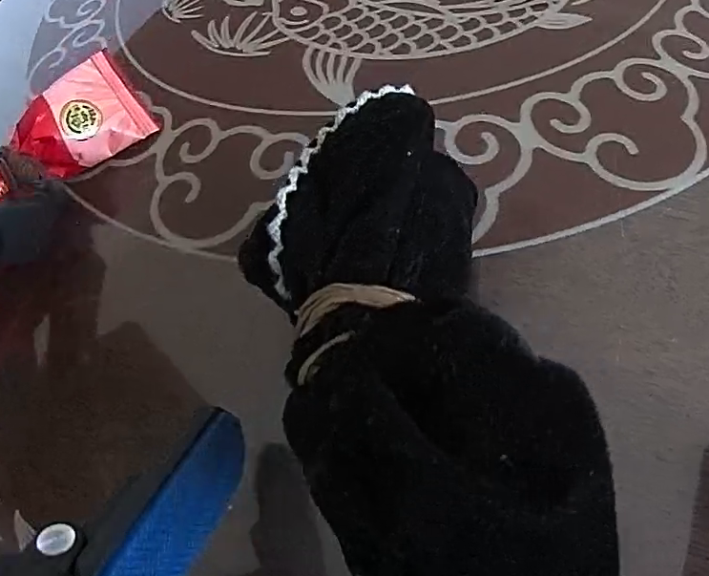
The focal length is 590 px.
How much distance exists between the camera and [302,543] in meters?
0.125

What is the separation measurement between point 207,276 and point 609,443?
0.111 meters

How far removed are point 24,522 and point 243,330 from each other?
90 millimetres

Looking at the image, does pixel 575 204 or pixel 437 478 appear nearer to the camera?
pixel 437 478

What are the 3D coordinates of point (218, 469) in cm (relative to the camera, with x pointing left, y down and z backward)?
(2.8, 3.5, -11.0)

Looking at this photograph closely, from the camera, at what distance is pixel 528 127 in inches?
6.23

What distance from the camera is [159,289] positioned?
0.534 ft

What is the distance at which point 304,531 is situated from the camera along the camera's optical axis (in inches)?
4.97

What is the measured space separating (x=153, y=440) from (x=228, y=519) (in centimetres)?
2.9

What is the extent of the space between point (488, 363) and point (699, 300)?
79 mm

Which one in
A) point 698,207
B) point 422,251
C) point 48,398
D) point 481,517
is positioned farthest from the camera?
point 48,398

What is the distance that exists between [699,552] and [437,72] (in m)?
0.154

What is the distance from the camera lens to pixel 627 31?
167mm

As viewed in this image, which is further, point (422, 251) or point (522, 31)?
point (522, 31)

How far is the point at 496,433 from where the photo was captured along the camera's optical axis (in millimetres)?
77

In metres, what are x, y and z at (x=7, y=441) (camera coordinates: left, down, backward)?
(0.109, 0.047, -0.154)

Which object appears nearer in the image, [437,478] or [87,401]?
[437,478]

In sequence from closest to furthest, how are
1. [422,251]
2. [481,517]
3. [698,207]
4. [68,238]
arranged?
[481,517], [422,251], [698,207], [68,238]

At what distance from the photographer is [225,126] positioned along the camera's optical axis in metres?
0.184

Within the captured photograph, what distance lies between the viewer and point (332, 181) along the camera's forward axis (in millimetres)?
113

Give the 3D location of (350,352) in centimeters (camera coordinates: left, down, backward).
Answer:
(0.1, 1.0, -9.1)

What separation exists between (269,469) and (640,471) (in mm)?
84

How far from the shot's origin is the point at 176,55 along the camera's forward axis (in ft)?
0.686
